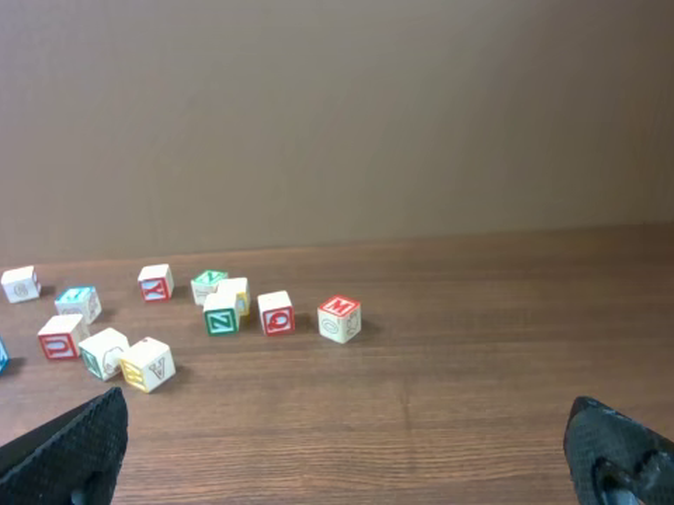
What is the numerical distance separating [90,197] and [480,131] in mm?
513

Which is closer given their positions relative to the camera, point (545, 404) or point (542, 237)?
point (545, 404)

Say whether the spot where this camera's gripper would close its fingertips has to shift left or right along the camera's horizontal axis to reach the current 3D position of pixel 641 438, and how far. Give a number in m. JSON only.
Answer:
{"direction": "right", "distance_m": 0.047}

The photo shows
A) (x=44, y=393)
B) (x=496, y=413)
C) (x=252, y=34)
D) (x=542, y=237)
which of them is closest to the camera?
(x=496, y=413)

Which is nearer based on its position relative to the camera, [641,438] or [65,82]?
[641,438]

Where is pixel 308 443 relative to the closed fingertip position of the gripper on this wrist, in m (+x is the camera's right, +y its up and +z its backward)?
(-0.022, -0.100, -0.226)

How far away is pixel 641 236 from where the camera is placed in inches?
23.33

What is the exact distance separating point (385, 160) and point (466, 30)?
0.18 meters

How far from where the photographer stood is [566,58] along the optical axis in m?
0.54

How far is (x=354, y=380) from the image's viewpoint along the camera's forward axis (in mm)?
376

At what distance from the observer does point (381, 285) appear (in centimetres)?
51.5

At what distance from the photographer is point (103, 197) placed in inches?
23.61

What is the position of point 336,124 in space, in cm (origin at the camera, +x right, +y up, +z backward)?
(0.0, 16.0, -56.7)

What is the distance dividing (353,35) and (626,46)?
0.33 meters

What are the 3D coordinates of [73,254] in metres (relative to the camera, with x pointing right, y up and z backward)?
(-0.364, -0.003, -0.634)

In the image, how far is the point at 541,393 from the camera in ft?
1.14

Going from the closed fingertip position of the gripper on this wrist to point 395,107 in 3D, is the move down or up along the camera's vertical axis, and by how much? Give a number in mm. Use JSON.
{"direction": "up", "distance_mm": 214}

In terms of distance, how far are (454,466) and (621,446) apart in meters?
0.24

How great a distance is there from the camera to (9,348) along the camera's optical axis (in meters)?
0.45

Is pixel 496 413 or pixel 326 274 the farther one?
pixel 326 274

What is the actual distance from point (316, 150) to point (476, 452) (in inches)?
15.80

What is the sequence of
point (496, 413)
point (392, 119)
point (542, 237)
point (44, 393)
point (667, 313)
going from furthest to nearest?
point (542, 237) → point (392, 119) → point (667, 313) → point (44, 393) → point (496, 413)

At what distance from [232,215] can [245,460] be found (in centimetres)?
36.9

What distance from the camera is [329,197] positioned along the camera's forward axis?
607 mm

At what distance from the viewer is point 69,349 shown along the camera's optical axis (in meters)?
0.42

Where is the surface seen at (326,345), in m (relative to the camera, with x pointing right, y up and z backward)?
(-0.009, -0.086, -0.420)

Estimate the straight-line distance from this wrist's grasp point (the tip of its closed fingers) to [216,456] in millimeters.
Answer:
260
